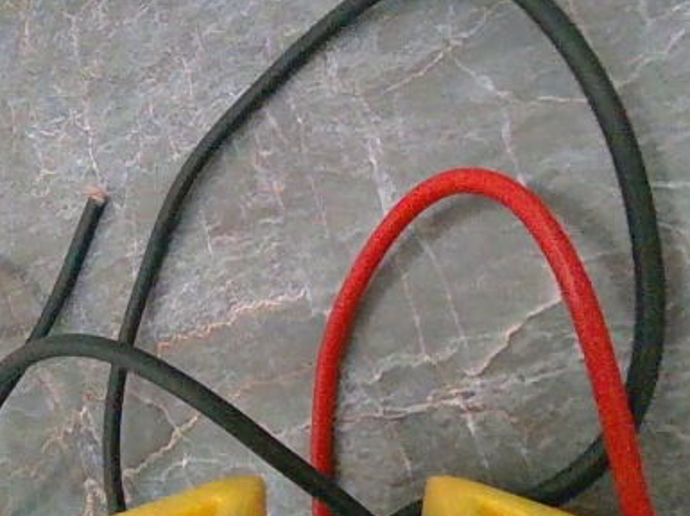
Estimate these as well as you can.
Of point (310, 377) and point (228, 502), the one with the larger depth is point (310, 377).
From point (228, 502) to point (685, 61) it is 0.07 m.
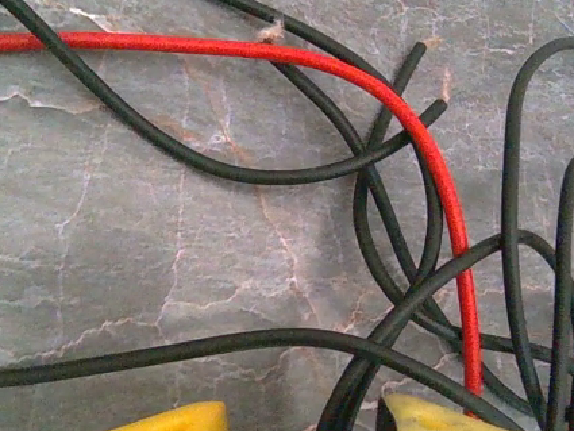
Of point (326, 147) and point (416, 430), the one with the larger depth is point (326, 147).
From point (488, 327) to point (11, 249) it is 0.11 m.
